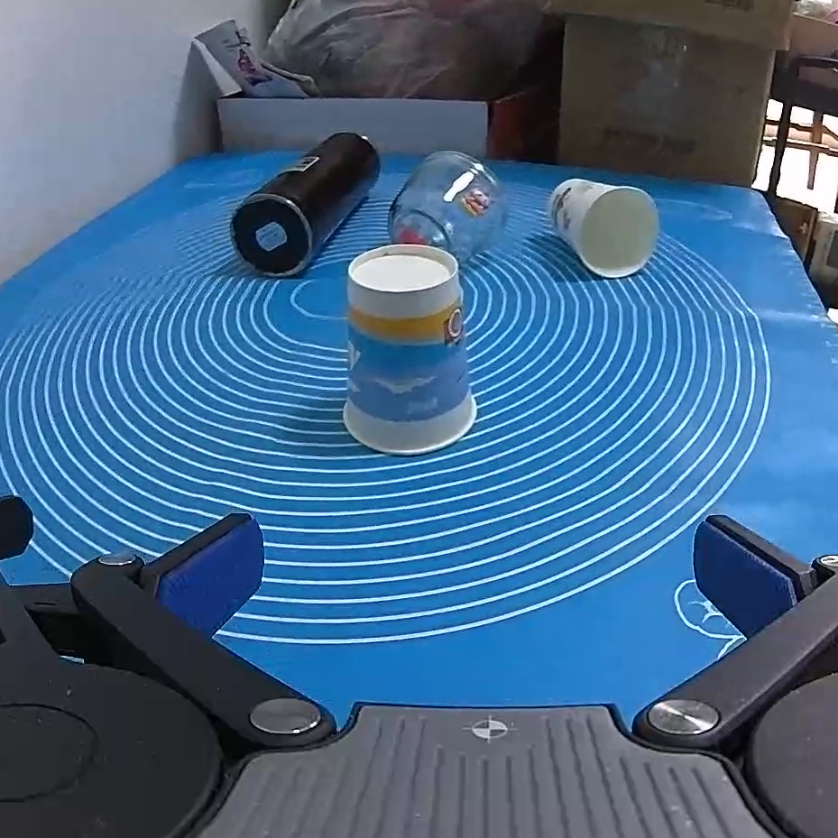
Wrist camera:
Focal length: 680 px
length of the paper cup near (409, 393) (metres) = 0.101
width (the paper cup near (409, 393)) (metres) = 0.055
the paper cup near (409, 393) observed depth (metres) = 0.311
